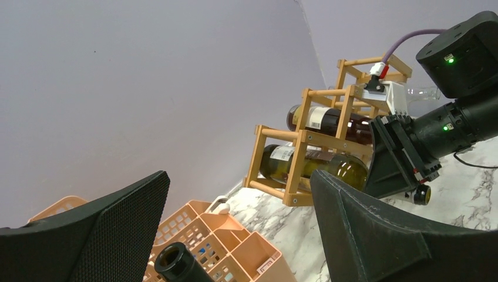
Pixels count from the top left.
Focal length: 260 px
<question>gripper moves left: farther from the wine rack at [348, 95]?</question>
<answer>yes</answer>
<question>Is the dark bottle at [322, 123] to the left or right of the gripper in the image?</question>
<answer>right</answer>
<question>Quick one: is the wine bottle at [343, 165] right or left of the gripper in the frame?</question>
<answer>right</answer>
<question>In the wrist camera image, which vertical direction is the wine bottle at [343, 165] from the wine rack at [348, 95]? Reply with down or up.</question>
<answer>down</answer>
